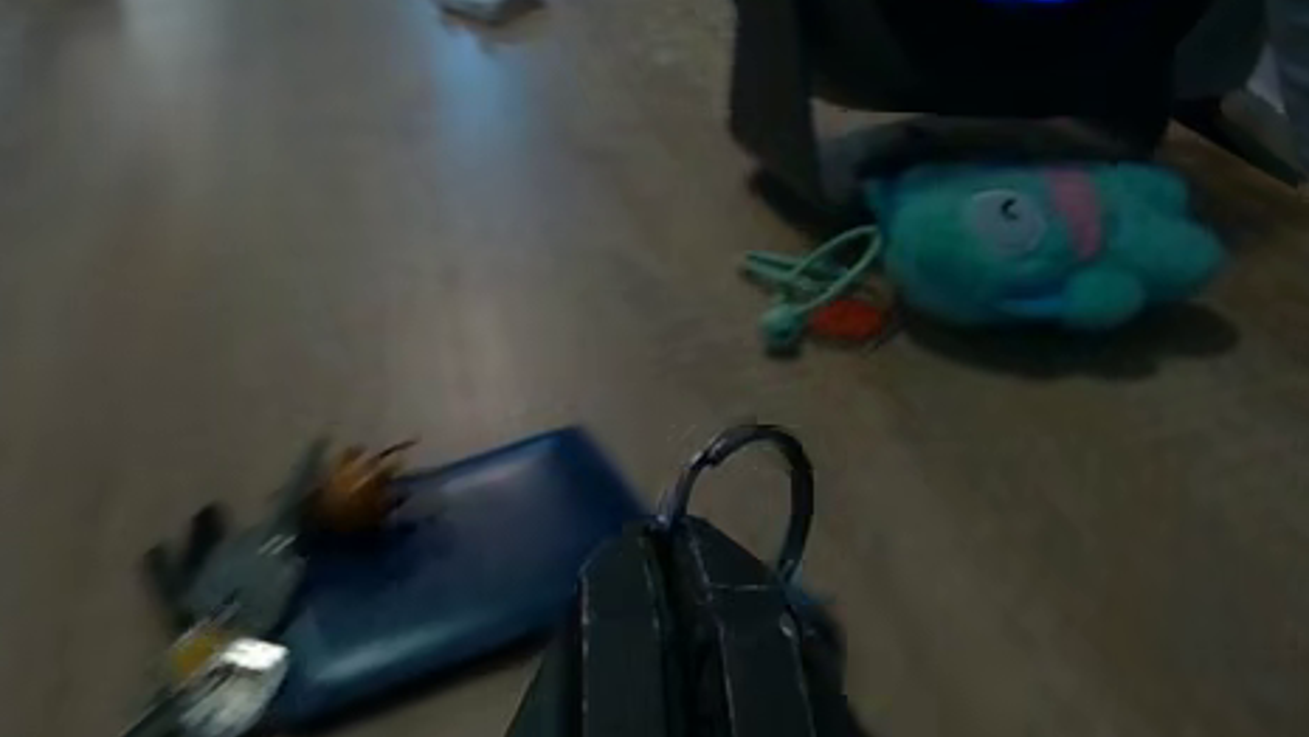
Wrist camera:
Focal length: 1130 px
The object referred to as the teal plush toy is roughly 9 cm long.
